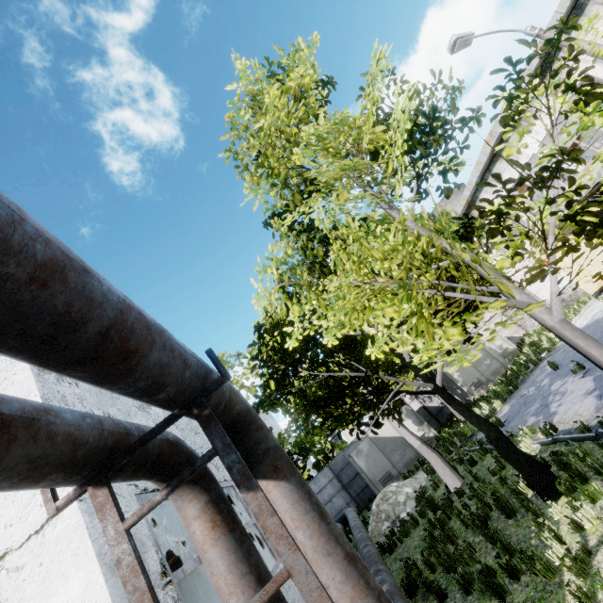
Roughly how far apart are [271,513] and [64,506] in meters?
1.73

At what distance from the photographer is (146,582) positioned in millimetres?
2213

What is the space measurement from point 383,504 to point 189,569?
12786 millimetres

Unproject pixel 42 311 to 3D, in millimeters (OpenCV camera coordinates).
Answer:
(-1126, 43, 1312)

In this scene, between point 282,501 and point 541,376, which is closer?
point 282,501

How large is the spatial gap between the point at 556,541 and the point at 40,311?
27.3 ft

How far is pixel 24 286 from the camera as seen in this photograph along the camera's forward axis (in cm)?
121

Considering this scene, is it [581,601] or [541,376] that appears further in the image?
[541,376]

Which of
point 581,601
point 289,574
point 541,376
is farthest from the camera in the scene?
point 541,376

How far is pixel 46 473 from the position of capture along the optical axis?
6.96 feet

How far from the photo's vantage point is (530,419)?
1113 centimetres

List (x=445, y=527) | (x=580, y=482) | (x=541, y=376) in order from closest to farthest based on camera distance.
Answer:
(x=580, y=482) → (x=445, y=527) → (x=541, y=376)

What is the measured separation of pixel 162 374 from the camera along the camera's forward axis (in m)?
2.24

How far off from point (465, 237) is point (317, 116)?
3.95 meters

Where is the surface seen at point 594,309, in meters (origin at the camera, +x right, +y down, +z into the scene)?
(16.15, 0.44, 16.64)

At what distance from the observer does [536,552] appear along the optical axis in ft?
17.2

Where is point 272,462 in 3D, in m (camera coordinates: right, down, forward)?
(-0.38, 2.13, 4.00)

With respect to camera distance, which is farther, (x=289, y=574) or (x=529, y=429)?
(x=529, y=429)

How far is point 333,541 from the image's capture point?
3584 mm

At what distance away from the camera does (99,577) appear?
127 inches

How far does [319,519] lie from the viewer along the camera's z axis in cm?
370

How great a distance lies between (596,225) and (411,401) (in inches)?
941

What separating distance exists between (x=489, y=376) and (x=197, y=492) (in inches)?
901
